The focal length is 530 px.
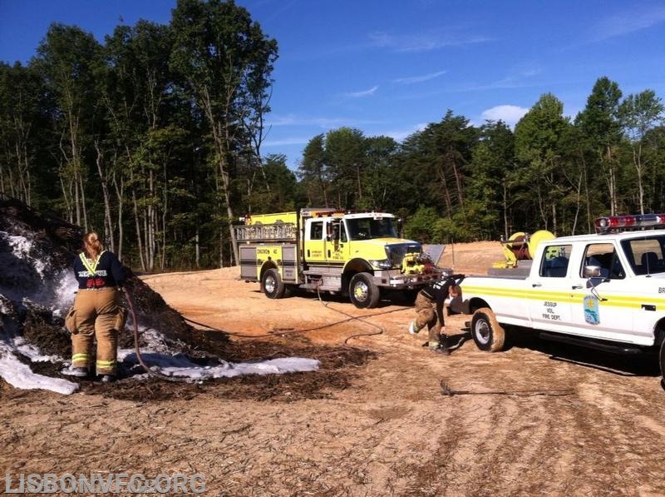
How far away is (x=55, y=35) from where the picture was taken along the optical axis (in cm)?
4397

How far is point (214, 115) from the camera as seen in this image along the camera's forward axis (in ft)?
141

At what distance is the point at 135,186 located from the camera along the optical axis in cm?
4659

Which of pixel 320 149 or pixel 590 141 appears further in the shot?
pixel 320 149

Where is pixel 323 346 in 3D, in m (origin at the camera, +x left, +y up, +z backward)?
(0.17, -1.93, -10.38)

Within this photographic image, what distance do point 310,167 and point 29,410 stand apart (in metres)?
71.1

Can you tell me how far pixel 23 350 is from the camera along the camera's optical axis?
255 inches

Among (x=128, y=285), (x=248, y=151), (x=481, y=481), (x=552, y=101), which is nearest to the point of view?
(x=481, y=481)

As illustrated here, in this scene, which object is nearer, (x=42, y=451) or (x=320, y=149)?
(x=42, y=451)

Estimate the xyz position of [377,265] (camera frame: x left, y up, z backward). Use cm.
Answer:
(-127, -49, -1477)

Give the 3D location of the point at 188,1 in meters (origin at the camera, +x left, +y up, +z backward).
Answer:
(11.15, 19.08, -40.84)

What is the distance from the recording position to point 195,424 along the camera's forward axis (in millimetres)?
5086

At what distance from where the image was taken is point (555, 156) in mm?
48562

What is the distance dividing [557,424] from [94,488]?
14.0ft

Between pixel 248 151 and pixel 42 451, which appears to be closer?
pixel 42 451

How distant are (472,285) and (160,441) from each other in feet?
20.7

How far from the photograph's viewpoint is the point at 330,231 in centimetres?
1617

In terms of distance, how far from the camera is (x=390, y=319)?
13.4 meters

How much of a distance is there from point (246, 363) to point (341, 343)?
3.31 meters

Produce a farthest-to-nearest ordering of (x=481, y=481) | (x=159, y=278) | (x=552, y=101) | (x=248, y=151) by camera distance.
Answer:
(x=552, y=101)
(x=248, y=151)
(x=159, y=278)
(x=481, y=481)

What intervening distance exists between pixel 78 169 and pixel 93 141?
4257 millimetres

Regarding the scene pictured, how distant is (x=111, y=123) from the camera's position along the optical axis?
4419 cm

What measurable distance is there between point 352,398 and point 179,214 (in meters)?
41.8
